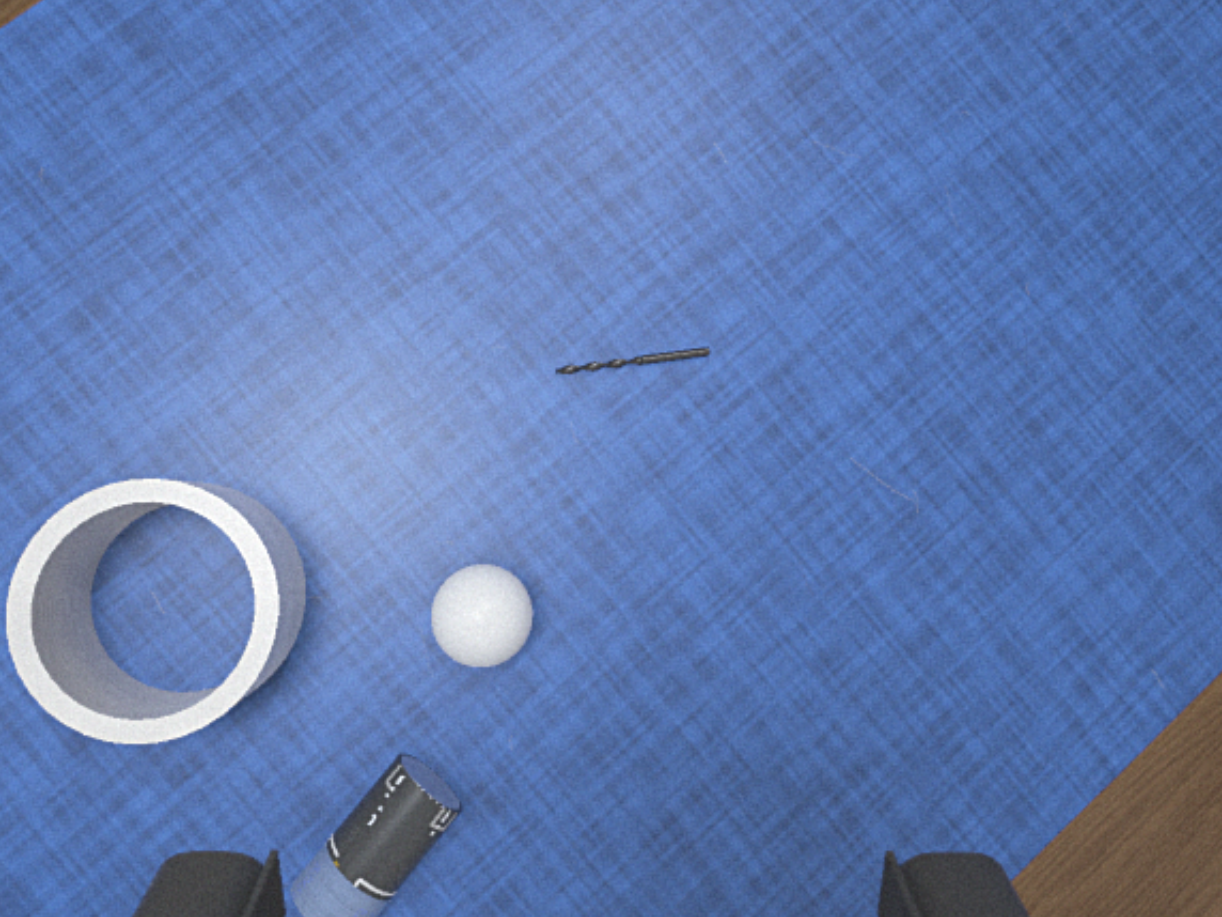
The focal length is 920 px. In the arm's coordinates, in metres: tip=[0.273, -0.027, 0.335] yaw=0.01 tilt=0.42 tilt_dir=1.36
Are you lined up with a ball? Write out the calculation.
Ball: at (481, 616)
Going straight down, the gripper lands at: (522, 621)
Error right in the picture ≈ -0.015 m
Error up in the picture ≈ 0.003 m
Picture right, in the arm's axes = (cos(yaw), sin(yaw)) = (cos(0.01), sin(0.01)) = (1.000, 0.010)
Picture up, in the arm's axes = (-sin(yaw), cos(yaw)) = (-0.010, 1.000)
Move = error right × picture right + error up × picture up = -0.015 × (1.000, 0.010) + 0.003 × (-0.010, 1.000) = (-0.015, 0.003) m
Goal = tip + move = (0.273, -0.027) + (-0.015, 0.003) = (0.258, -0.024) m
Distance to move = √((-0.015)² + 0.003²) = 0.015 m
Lined up (within 0.02 m)? 0.015 < 0.02, so yes
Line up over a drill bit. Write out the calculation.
Drill bit: at (637, 360)
Going straight down, the gripper lands at: (522, 621)
Error right in the picture ≈ 0.050 m
Error up in the picture ≈ 0.107 m
Picture right, in the arm's axes = (cos(yaw), sin(yaw)) = (cos(0.01), sin(0.01)) = (1.000, 0.010)
Picture up, in the arm's axes = (-sin(yaw), cos(yaw)) = (-0.010, 1.000)
Move = error right × picture right + error up × picture up = 0.050 × (1.000, 0.010) + 0.107 × (-0.010, 1.000) = (0.049, 0.107) m
Goal = tip + move = (0.273, -0.027) + (0.049, 0.107) = (0.322, 0.080) m
Distance to move = √(0.049² + 0.107²) = 0.118 m
Lined up to begin with (within 0.02 m)? 0.118 ≥ 0.02, so no
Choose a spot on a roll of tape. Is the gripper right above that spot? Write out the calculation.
Roll of tape: at (71, 638)
Going straight down, the gripper lands at: (522, 621)
Error right in the picture ≈ -0.169 m
Error up in the picture ≈ -0.005 m
Picture right, in the arm's axes = (cos(yaw), sin(yaw)) = (cos(0.01), sin(0.01)) = (1.000, 0.010)
Picture up, in the arm's axes = (-sin(yaw), cos(yaw)) = (-0.010, 1.000)
Move = error right × picture right + error up × picture up = -0.169 × (1.000, 0.010) + (-0.005) × (-0.010, 1.000) = (-0.169, -0.007) m
Goal = tip + move = (0.273, -0.027) + (-0.169, -0.007) = (0.104, -0.034) m
Distance to move = √((-0.169)² + (-0.007)²) = 0.169 m
Lined up (within 0.02 m)? 0.169 ≥ 0.02, so no
